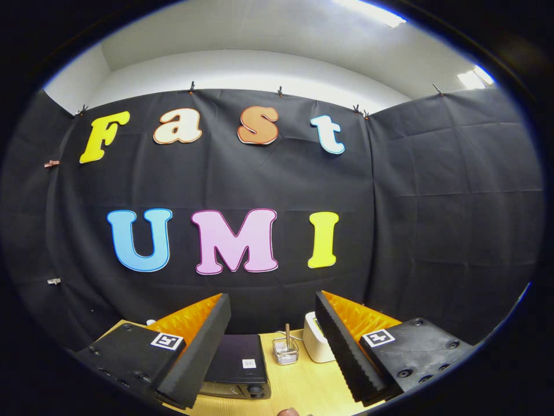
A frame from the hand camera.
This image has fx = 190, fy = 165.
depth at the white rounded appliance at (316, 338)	0.44 m
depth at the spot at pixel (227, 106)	0.89 m
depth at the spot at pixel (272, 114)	0.96 m
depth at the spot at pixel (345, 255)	0.97 m
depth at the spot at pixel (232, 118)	0.89 m
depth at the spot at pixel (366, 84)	1.30 m
